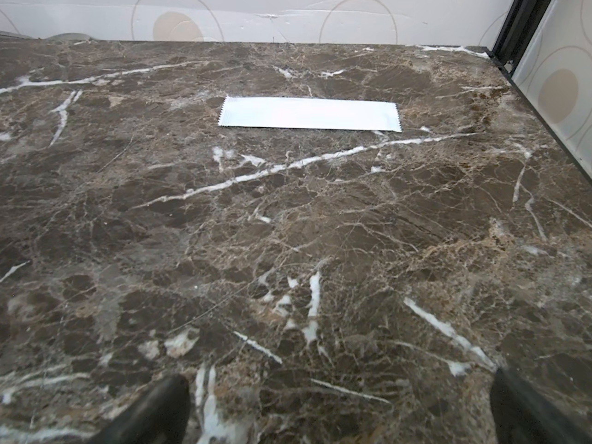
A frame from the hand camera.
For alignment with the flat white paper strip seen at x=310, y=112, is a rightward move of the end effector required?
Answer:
no
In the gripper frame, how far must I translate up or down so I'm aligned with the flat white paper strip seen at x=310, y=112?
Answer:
3.7 cm up
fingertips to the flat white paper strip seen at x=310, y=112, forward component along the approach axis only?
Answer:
22.7 cm
